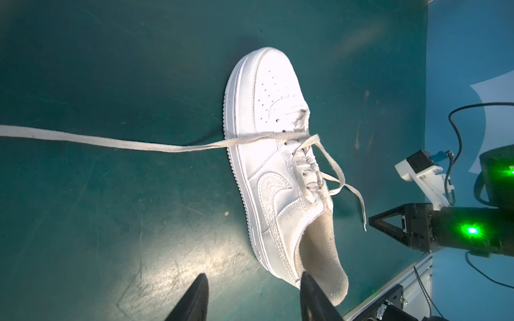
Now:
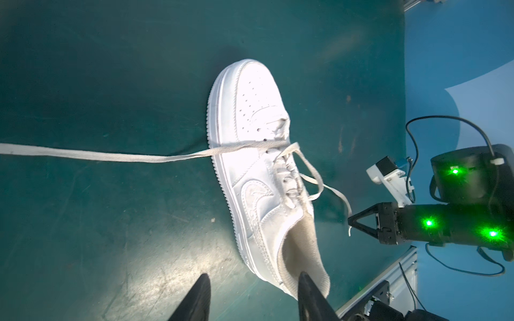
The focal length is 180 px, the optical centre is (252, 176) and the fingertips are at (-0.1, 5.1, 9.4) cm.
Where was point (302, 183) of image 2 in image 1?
[322, 176]
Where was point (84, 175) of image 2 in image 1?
[101, 162]
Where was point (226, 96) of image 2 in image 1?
[245, 86]
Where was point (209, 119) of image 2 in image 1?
[225, 110]
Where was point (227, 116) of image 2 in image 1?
[245, 106]
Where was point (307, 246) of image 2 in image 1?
[324, 243]
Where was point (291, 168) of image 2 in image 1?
[311, 161]
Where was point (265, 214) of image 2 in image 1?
[283, 208]
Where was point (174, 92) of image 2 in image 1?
[191, 81]
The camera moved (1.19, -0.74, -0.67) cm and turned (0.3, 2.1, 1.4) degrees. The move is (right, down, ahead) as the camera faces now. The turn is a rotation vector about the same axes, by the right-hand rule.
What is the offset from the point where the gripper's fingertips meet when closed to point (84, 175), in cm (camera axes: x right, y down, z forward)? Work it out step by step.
Same point in image 1: (101, 162)
Lens distortion: small
With the camera's turn undone = (101, 162) rotated by (-0.3, -2.1, -1.4) degrees = (89, 166)
Disparity in y = 166 − 175 = -9 px, too small to triangulate
Estimated depth ≈ 17.9 cm
Right of the camera = (x − centre x) × depth / focal length = (84 − 252) × 17.9 / 180 = -16.7 cm
Down from the camera = (y − centre y) × depth / focal length = (175 − 176) × 17.9 / 180 = -0.1 cm
From the fingertips = (right, down, depth) − fingertips = (-16.7, -0.1, 17.9) − (-0.1, 5.1, 9.4) = (-16.6, -5.2, 8.5) cm
Between the fingers? no
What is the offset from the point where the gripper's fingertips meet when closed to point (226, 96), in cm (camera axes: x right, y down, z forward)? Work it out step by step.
Same point in image 1: (245, 86)
Lens distortion: small
With the camera's turn undone = (245, 86) rotated by (-0.3, -2.1, -1.4) degrees = (236, 87)
Disparity in x = 236 − 226 = 10 px
Pixels from centre = 236 − 252 = -16 px
Depth = (focal length × move right − pixels from centre × move ahead) / disparity = (180 × 1.19 − (-16) × (-0.67)) / 10 = (214.2 − 10.72) / 10 = 203.48 / 10 = 20.3 cm
Right of the camera ≈ -2.9 cm
Down from the camera ≈ -8.4 cm
From the fingertips = (right, down, depth) − fingertips = (-2.9, -8.4, 20.3) − (-0.1, 5.1, 9.4) = (-2.8, -13.5, 10.9) cm
Between the fingers? no
